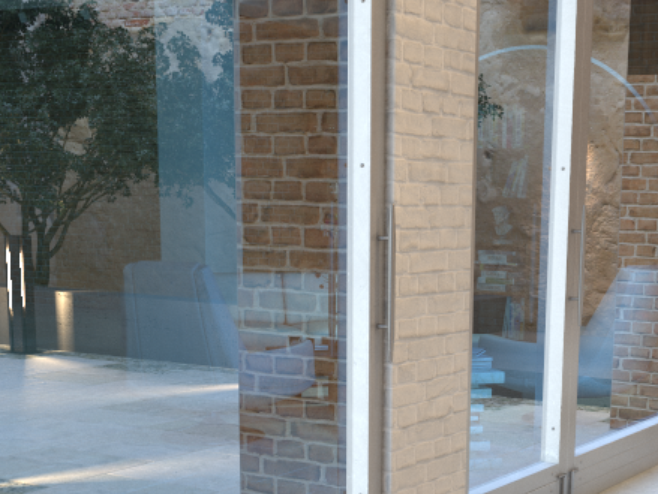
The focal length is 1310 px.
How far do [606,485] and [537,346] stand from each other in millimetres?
1010

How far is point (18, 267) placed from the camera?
124 inches

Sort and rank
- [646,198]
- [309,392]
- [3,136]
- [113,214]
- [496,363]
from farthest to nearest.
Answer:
[646,198], [496,363], [309,392], [113,214], [3,136]

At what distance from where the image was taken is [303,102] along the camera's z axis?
4060 mm

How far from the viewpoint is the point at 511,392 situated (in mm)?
5307

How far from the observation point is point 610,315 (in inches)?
242

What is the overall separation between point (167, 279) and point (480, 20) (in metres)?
1.93

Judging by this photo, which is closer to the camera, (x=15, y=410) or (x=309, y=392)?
(x=15, y=410)

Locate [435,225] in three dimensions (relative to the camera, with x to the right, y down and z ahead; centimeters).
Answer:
(37, -7, 454)

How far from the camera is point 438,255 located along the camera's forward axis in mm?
4562

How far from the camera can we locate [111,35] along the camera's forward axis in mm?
3396

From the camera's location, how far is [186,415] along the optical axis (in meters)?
3.63

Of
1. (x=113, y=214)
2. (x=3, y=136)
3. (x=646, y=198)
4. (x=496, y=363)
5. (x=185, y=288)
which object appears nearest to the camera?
(x=3, y=136)

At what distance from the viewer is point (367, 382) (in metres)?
4.29

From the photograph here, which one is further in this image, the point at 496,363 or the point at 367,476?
the point at 496,363

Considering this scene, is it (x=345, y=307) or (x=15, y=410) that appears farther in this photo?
(x=345, y=307)

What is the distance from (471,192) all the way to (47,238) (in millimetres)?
1927

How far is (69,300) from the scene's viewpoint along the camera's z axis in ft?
10.7

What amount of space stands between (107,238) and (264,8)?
0.90 m

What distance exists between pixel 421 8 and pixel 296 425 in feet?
4.66

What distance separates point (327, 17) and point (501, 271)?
1.45m

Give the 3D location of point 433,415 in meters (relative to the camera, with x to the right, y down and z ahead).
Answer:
(0.37, 0.59, 4.58)

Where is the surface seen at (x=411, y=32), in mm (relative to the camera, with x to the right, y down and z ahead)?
(272, -675, 4370)
